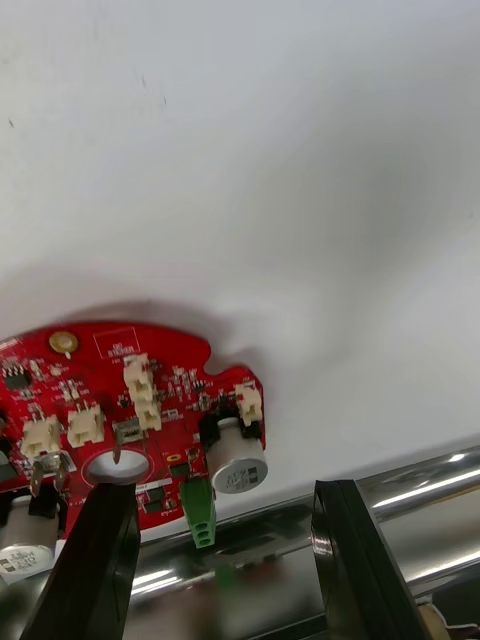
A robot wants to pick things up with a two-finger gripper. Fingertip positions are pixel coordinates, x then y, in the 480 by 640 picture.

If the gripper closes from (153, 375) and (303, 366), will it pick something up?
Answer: No

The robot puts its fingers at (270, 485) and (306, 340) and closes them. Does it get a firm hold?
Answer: No

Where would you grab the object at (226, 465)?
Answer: [[159, 437], [294, 416]]

